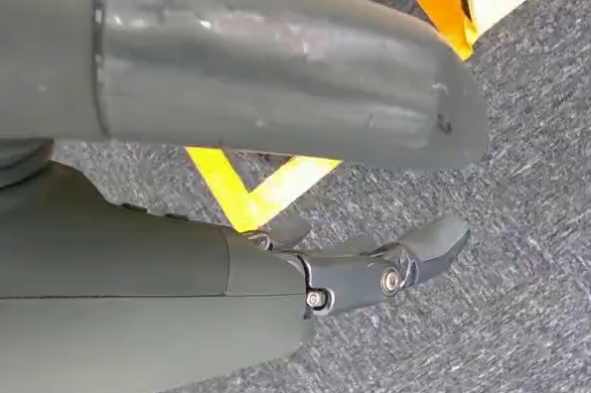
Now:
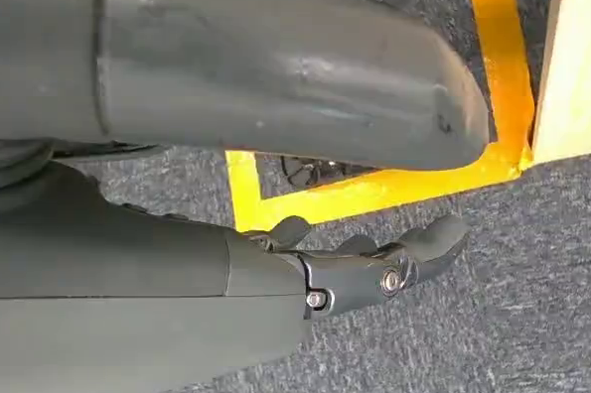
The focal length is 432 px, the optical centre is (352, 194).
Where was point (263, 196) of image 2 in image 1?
[249, 188]
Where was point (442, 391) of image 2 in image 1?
[496, 280]
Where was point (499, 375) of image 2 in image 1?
[540, 237]
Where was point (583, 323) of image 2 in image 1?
[590, 150]
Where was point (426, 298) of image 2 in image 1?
[441, 202]
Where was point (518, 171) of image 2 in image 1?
[469, 47]
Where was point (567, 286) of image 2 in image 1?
[561, 125]
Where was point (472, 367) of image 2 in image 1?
[512, 244]
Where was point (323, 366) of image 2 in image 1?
[375, 317]
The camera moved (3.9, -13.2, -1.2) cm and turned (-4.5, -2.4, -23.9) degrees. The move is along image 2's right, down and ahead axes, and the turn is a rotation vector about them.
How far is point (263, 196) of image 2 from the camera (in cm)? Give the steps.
Same point in image 1: (249, 188)
Lens distortion: small
With the camera's turn undone = (249, 188) rotated by (4.5, 2.4, 23.9) degrees = (285, 118)
Parallax in y = 118 − 196 = -78 px
Pixels from centre = 118 − 194 = -76 px
Depth = (focal length × move down − pixels from centre × move ahead) ÷ parallax = (432 × (-13.2) − (-76) × (-1.2)) ÷ (-78) = (-5702.4 − 91.2) ÷ (-78) = -5793.6 ÷ (-78) = 74.3 cm
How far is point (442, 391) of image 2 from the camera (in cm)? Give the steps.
Same point in image 1: (496, 280)
Lens distortion: small
With the camera's turn undone = (496, 280) rotated by (4.5, 2.4, 23.9) degrees = (473, 301)
Parallax in y = 301 − 391 = -90 px
Pixels from centre = 301 − 194 = 107 px
Depth = (focal length × move down − pixels from centre × move ahead) ÷ parallax = (432 × (-13.2) − 107 × (-1.2)) ÷ (-90) = (-5702.4 − (-128.4)) ÷ (-90) = -5574 ÷ (-90) = 61.9 cm
